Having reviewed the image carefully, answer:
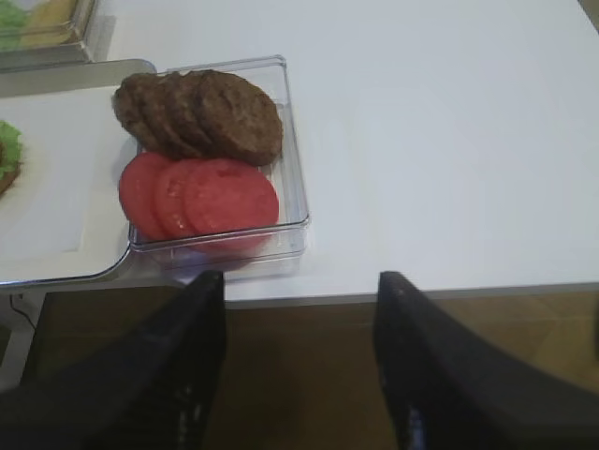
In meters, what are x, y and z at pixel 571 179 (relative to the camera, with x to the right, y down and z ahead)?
(0.231, -0.027, 0.395)

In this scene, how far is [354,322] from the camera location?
117.8 centimetres

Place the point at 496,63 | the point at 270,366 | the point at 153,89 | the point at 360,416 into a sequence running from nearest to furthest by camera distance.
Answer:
the point at 153,89, the point at 496,63, the point at 360,416, the point at 270,366

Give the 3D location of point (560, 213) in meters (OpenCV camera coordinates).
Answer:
(0.211, 0.002, 0.377)

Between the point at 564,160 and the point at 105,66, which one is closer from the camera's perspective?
the point at 564,160

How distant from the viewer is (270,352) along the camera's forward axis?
45.38 inches

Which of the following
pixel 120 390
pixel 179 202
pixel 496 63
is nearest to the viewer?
pixel 120 390

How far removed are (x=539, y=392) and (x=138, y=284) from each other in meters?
0.36

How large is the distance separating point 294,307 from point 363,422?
814 millimetres

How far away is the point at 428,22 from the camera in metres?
0.53

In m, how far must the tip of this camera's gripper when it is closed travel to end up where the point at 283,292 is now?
0.23

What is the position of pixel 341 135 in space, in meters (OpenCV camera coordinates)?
(0.038, -0.073, 0.440)

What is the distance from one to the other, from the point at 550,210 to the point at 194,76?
1.064 feet

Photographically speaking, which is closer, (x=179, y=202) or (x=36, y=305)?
(x=179, y=202)

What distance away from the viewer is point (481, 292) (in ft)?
1.15

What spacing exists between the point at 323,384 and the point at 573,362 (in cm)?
57.5

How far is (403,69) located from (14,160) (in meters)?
0.39

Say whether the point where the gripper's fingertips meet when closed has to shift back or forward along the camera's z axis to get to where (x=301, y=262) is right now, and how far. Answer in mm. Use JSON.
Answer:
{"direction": "forward", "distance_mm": 246}

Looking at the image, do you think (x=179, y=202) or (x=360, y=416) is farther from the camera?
(x=360, y=416)

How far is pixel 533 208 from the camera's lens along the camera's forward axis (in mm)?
381

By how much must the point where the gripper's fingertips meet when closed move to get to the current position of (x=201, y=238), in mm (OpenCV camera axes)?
(-72, -5, 206)

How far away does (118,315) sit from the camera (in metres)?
1.25

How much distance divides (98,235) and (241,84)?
0.603ft

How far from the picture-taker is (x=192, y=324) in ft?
0.30

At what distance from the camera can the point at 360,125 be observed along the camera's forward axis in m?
0.45

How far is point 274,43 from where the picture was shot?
1.709ft

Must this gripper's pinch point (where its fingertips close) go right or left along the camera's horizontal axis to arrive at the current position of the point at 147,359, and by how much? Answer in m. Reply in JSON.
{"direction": "left", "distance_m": 0.024}
